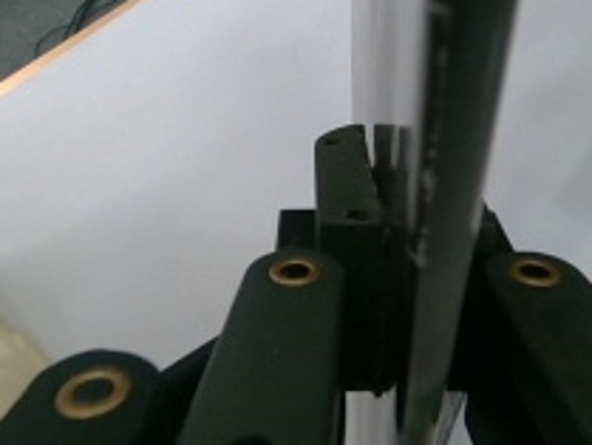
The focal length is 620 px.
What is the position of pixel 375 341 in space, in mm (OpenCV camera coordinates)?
(11, 17, 86)

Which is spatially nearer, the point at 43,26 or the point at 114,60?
the point at 114,60

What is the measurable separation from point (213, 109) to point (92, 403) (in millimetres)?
377

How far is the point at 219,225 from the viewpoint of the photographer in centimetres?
36.9

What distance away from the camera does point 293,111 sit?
420 mm

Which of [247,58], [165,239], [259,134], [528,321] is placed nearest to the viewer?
[528,321]

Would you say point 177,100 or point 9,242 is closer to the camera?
point 9,242

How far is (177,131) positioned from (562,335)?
1.224 feet

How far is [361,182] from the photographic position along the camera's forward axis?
9.9cm

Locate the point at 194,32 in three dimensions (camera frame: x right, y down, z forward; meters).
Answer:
(-0.078, -0.148, 0.475)

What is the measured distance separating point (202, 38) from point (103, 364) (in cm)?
43.8

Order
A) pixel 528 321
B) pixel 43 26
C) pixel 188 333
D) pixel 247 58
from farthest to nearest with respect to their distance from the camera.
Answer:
pixel 43 26 → pixel 247 58 → pixel 188 333 → pixel 528 321

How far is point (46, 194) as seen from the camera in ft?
1.282

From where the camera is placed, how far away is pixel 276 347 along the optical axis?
0.216 ft

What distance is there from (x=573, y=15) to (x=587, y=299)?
0.467 meters

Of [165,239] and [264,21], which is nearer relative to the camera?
[165,239]

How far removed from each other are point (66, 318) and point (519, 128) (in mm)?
299

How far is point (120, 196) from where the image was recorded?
1.266 feet

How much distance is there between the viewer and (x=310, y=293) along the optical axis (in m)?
0.075

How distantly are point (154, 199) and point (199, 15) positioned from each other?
0.603 ft

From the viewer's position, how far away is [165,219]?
37.4 cm

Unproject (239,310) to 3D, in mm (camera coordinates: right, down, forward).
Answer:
(-6, 10, 72)

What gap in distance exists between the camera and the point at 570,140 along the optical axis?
0.389 meters
